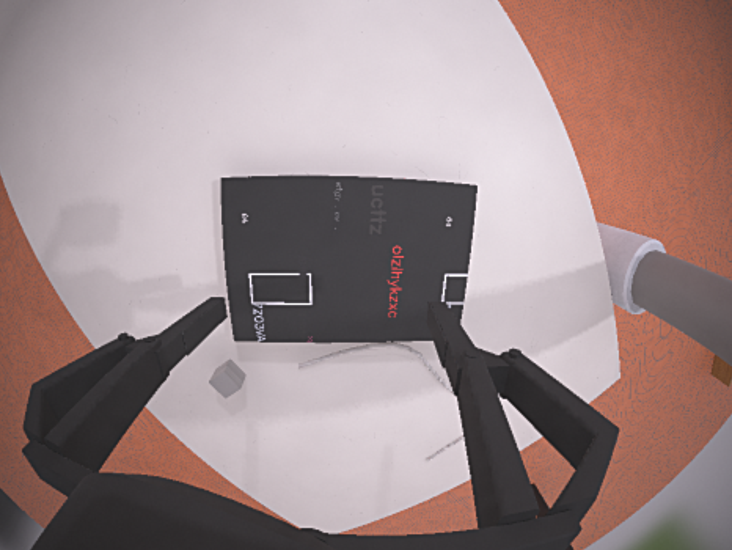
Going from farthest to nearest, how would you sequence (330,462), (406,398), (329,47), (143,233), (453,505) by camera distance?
(453,505) → (330,462) → (406,398) → (143,233) → (329,47)

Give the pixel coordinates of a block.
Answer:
[228, 379]

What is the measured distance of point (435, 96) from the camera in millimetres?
216

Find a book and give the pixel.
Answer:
[343, 256]

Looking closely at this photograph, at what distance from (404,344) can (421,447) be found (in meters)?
0.141

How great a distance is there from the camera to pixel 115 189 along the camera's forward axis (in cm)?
21.0

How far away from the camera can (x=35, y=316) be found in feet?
2.685

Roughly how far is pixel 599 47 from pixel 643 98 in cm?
28.2

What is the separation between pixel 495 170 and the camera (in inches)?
9.33

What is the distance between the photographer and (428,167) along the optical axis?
0.232m

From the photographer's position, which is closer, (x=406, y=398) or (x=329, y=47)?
(x=329, y=47)

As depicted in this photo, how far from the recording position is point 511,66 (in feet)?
0.690

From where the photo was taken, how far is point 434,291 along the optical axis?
0.245m

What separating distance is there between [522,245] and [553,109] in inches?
5.02

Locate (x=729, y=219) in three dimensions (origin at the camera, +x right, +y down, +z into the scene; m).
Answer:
(2.121, -0.343, 1.003)

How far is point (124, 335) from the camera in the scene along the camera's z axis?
0.328 feet

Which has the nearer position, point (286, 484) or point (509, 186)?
point (509, 186)

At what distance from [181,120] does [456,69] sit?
0.215 meters

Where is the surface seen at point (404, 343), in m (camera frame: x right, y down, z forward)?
(0.033, 0.059, 0.276)
